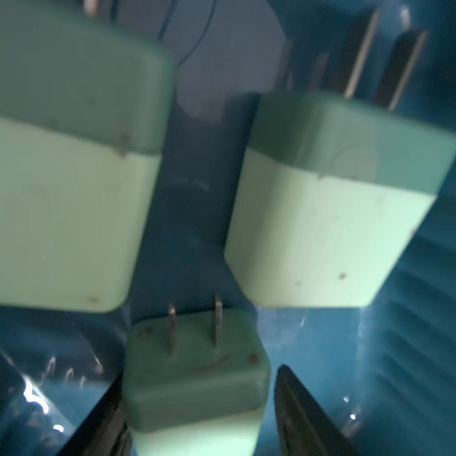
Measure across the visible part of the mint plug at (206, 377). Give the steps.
Physical size ≈ 4.2 cm
Opposite edges: (123, 377), (269, 377)
Size in pixels = 269 - 123 = 146 px
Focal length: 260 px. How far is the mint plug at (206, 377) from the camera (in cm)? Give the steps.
Distance = focal length * physical size / size in pixels = 260 * 4.2 / 146 = 7.5 cm
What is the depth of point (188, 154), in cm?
6.9
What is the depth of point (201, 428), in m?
0.07
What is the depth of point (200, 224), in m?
0.08
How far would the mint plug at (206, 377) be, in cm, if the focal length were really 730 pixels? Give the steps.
Distance = focal length * physical size / size in pixels = 730 * 4.2 / 146 = 21.0 cm
